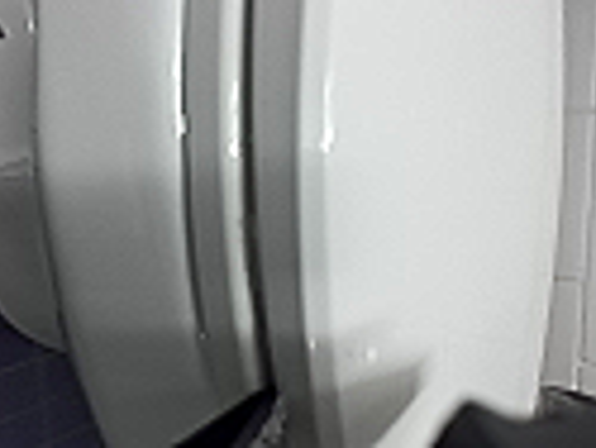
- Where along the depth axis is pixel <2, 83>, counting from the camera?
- 42.4cm.
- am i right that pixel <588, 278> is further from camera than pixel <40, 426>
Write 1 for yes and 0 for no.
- 0
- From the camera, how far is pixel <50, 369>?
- 50.2cm.
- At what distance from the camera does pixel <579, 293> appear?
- 40.5cm.
